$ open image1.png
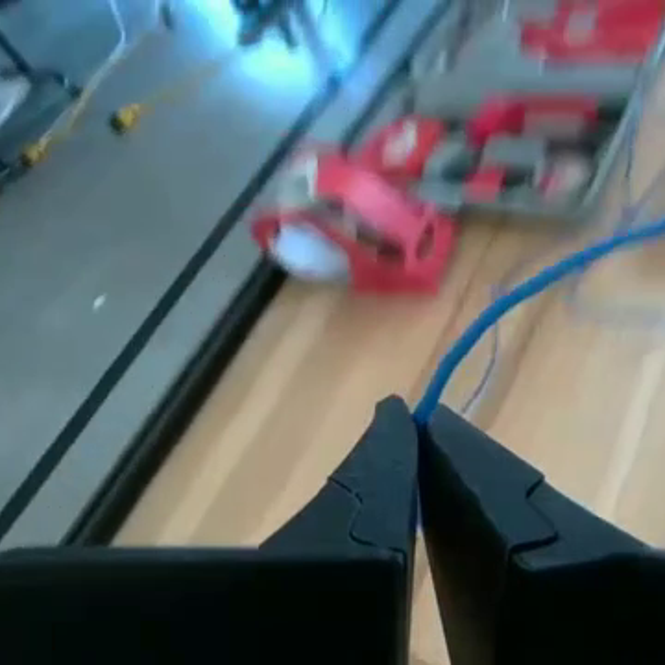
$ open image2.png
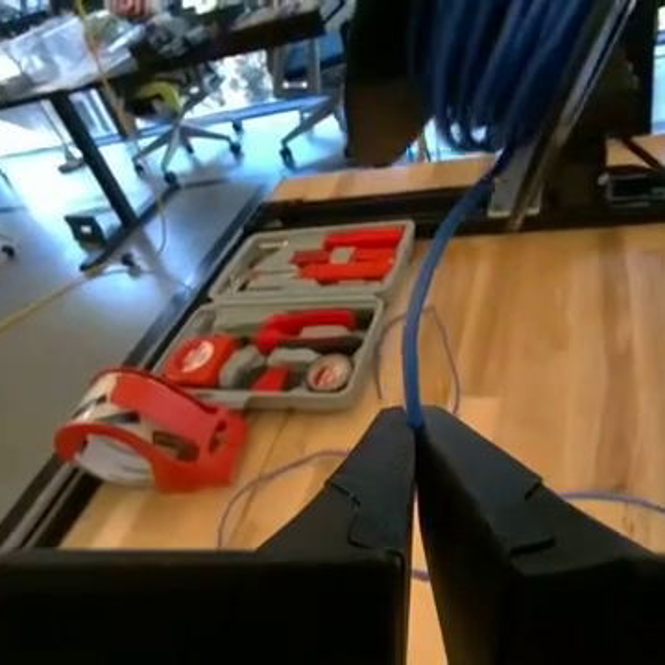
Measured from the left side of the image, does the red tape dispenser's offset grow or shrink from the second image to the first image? grow
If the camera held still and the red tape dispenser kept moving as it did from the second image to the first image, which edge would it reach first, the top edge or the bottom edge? the top edge
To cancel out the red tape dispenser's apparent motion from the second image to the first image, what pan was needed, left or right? right
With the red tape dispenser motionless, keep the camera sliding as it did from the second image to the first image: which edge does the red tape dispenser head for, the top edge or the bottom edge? the top edge
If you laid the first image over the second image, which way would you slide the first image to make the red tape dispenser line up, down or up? down
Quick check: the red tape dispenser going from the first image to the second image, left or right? left
